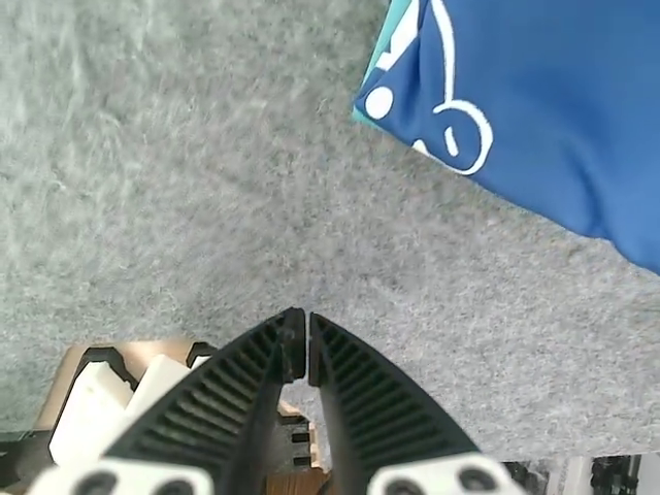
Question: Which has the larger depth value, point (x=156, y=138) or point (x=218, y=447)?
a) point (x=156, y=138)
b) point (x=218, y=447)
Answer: a)

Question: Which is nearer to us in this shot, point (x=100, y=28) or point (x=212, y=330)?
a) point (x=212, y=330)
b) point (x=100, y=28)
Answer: b)

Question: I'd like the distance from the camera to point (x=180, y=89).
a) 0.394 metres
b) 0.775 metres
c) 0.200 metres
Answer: c)

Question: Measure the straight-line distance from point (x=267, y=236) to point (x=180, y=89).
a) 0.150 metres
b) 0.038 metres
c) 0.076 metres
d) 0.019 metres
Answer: c)

